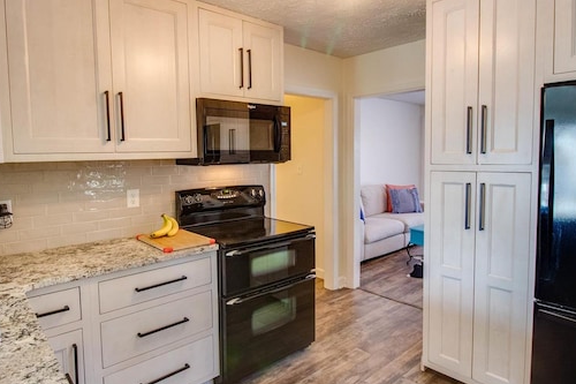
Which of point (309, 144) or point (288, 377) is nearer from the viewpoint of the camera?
point (288, 377)

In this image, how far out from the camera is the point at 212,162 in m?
2.39

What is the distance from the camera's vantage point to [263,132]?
2.64 meters

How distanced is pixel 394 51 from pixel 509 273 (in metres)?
2.19

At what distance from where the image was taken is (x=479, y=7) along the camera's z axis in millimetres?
2130

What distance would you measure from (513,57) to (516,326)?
1.43m

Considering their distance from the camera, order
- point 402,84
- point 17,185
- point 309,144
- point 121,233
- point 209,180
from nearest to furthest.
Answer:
point 17,185
point 121,233
point 209,180
point 402,84
point 309,144

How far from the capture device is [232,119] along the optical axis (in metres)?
2.47

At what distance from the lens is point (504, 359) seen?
2.14 m

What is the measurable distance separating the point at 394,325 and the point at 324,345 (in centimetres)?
69

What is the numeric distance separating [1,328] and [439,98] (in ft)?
7.68

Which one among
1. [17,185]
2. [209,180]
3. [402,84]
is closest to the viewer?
[17,185]

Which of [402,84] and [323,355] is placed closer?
[323,355]

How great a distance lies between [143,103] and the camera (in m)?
2.16

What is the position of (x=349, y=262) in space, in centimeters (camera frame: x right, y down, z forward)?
(64, 73, 401)

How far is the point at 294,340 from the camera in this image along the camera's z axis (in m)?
2.63

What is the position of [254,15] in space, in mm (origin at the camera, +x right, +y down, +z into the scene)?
(-236, -1211, 2611)

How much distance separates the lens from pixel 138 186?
245 cm

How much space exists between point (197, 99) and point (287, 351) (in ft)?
5.75

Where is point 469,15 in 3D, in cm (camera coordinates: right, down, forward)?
(102, -99, 217)

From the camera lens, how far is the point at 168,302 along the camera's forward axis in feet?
6.69

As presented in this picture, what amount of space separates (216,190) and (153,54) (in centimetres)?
102
